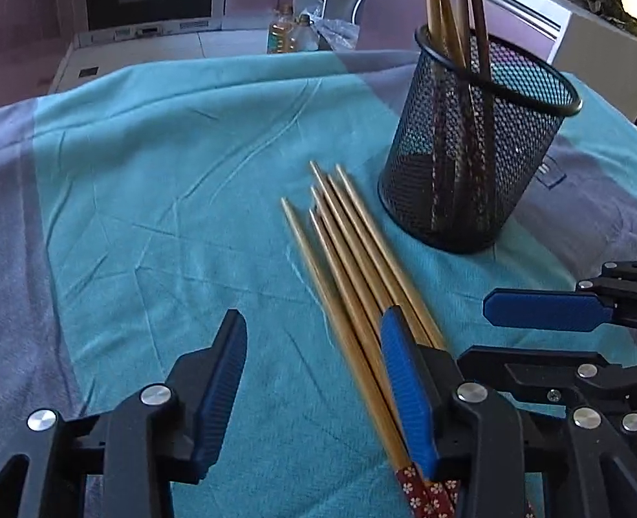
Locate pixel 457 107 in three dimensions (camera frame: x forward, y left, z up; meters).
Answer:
(0.155, -0.060, 0.064)

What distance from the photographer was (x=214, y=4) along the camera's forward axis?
6.235 feet

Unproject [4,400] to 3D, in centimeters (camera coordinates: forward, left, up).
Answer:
(11.6, 12.5, -6.2)

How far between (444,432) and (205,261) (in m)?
0.136

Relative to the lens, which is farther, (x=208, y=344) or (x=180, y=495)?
(x=208, y=344)

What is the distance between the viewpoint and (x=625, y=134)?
0.368 meters

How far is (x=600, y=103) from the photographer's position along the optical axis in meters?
0.418

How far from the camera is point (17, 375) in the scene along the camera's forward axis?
0.125 meters

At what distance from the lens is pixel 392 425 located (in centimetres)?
14.3

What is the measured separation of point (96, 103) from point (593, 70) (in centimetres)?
94.4

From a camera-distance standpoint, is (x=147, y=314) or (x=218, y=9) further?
(x=218, y=9)

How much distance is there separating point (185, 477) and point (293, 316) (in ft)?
0.348

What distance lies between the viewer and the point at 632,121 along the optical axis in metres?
0.879

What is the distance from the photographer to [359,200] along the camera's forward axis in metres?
0.217

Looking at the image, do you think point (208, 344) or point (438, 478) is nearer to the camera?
point (438, 478)

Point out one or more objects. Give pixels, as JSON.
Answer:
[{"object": "black mesh cup", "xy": [476, 160]}]

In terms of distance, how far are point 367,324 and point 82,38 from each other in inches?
95.98

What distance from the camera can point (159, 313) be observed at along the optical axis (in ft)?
0.522
